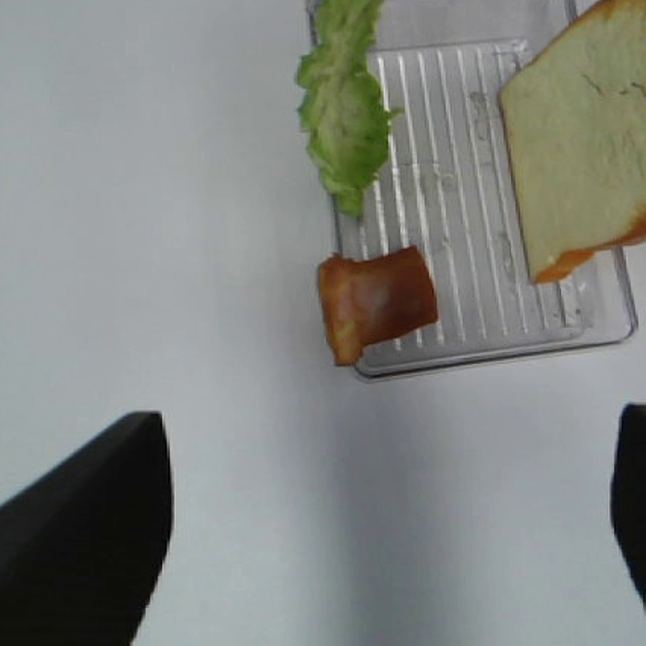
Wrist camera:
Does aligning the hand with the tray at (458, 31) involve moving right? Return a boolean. True
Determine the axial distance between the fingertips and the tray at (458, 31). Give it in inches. Looks like 13.1 inches.
